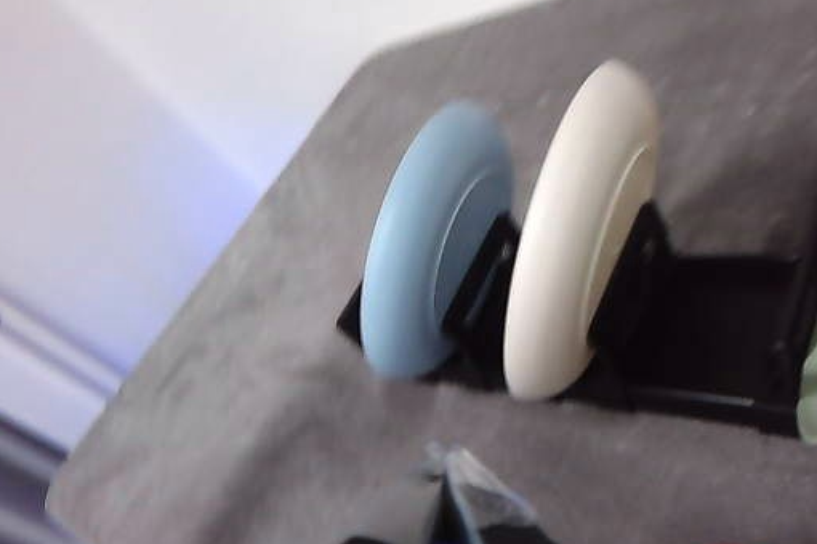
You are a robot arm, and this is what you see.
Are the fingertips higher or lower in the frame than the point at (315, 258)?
lower

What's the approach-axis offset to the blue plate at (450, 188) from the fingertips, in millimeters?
317

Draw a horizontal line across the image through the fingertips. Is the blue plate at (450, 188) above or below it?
above

